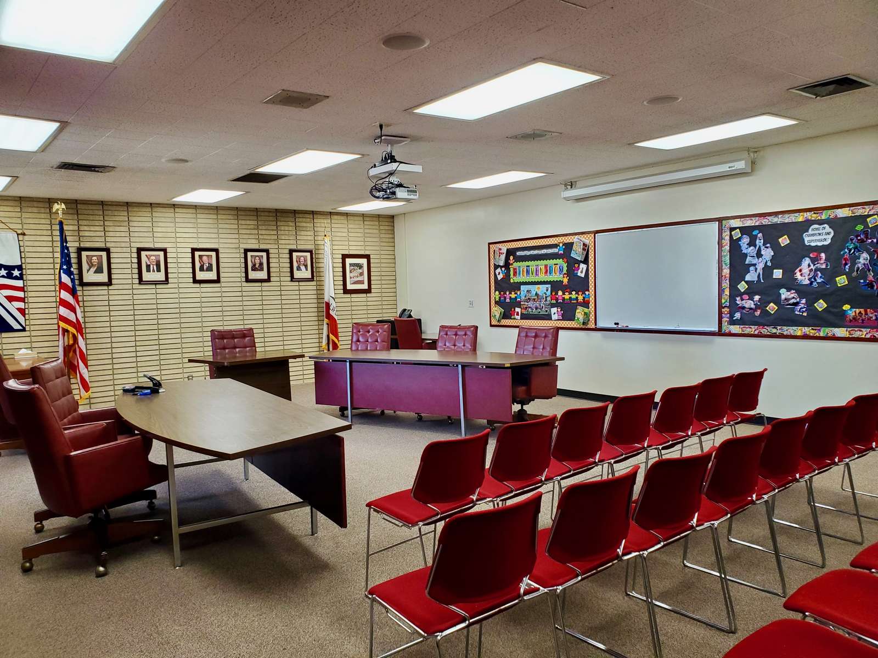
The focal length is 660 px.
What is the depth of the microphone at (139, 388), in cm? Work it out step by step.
Edges: (121, 389), (161, 383)
Real span parallel to the image plane ≈ 30.7 cm
Span in the image = sqrt((161 - 121)^2 + (389 - 383)^2) = 40 px
Distance from the camera = focal length * real span / span in the image = 660 * 30.7 / 40 = 506.6 cm
